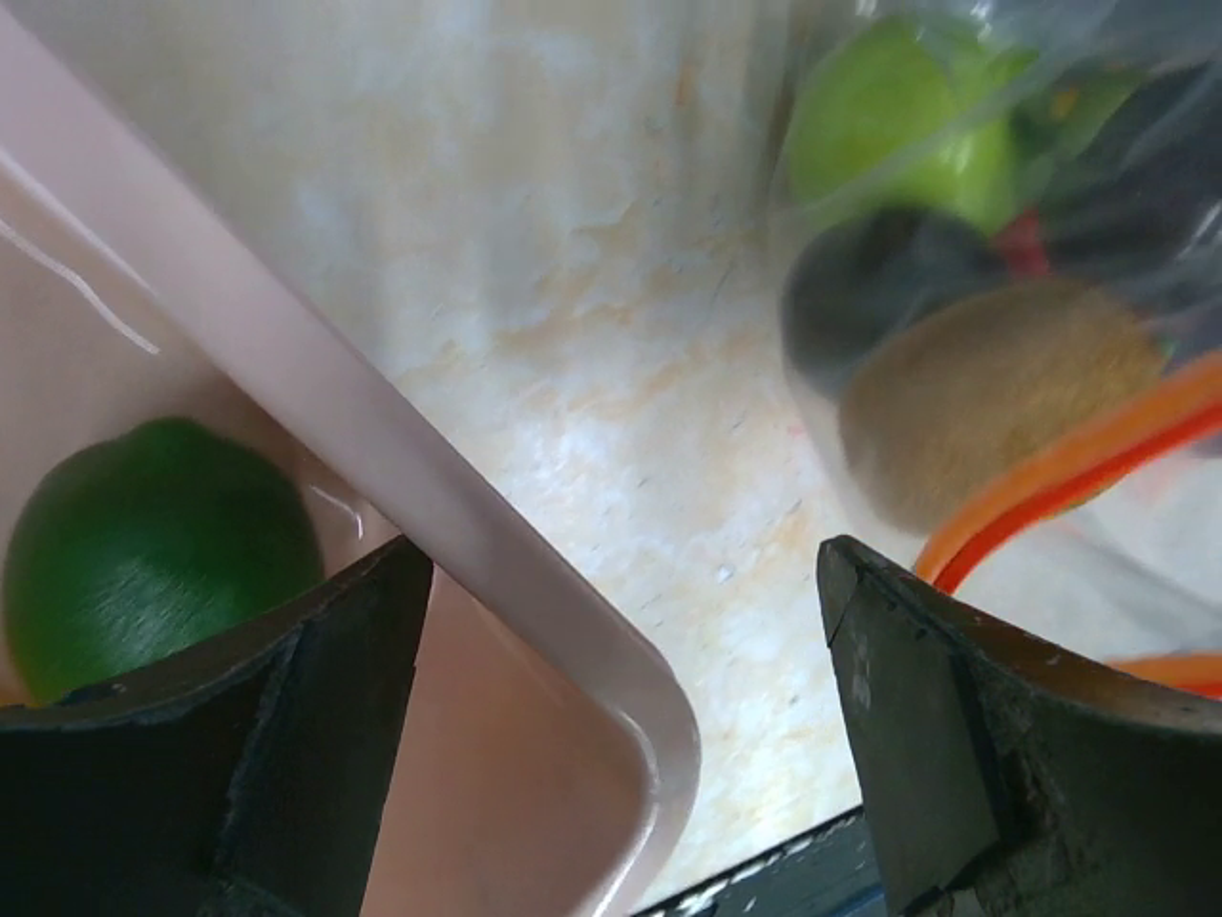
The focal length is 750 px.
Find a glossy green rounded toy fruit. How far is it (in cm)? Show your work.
Position in the image: (898, 86)
Opposite edges: (793, 114), (1008, 129)
Size in pixels = √((1008 - 793)² + (129 - 114)²) = 216 px
Real size ≈ 6.5 cm
Depth = focal length × real size / size in pixels = 750 × 6.5 / 216 = 22.6 cm
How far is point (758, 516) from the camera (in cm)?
31.6
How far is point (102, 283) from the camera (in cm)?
18.5
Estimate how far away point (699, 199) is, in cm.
26.3
